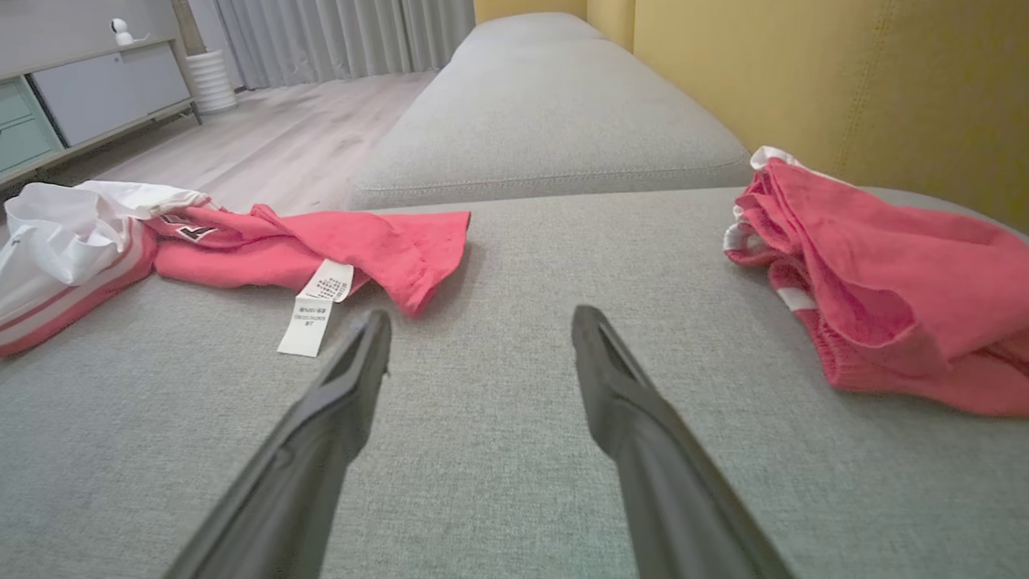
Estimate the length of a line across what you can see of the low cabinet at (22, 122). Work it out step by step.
Actual size: about 35.6 cm
Opposite edges: (3, 77), (42, 166)
Size in the image = sqrt((42 - 3)^2 + (166 - 77)^2) = 97 px
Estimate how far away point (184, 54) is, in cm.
260.1
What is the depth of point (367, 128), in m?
2.194
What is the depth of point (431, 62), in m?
3.455
